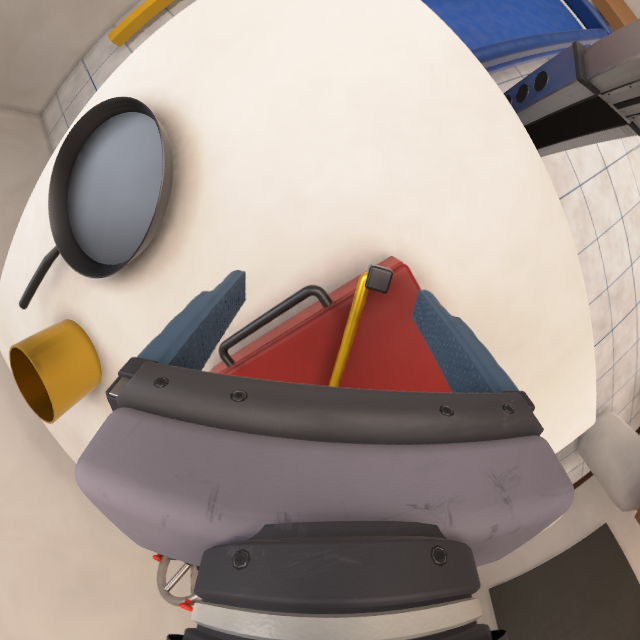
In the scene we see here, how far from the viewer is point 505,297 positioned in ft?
1.019

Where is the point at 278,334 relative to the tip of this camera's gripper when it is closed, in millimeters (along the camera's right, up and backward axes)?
(-52, -34, -88)

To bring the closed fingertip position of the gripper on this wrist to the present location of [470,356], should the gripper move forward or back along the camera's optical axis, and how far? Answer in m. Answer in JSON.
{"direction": "back", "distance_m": 0.085}

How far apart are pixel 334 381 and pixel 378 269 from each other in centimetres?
10.8

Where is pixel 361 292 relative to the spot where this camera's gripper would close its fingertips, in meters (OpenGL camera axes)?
(0.025, 0.003, -0.018)

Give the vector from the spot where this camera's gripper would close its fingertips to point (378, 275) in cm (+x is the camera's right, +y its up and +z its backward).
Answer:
(3.7, 1.6, -0.9)

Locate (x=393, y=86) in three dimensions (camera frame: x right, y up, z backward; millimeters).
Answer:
(86, 272, -242)

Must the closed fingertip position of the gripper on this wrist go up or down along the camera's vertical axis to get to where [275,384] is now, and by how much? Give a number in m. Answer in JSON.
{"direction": "down", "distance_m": 0.037}

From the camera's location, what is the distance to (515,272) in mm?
299

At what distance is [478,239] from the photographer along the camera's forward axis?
0.292 meters

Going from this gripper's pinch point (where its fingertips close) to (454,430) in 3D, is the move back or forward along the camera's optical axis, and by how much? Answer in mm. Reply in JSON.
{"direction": "back", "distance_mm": 141}

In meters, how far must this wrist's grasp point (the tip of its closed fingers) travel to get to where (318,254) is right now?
0.123

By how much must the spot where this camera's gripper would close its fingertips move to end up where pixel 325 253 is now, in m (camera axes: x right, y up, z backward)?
(-0.002, 0.056, -0.108)

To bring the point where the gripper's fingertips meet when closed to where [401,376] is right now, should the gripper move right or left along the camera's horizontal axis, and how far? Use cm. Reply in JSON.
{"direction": "right", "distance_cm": 7.4}

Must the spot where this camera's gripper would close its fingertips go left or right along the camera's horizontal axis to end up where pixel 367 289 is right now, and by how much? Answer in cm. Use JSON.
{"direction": "right", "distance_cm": 3.0}

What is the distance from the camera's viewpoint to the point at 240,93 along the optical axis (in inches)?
10.11

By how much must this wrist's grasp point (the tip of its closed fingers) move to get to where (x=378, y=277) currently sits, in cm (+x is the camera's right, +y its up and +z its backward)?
(3.7, 1.4, -1.0)

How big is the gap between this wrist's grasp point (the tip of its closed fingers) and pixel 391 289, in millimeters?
69
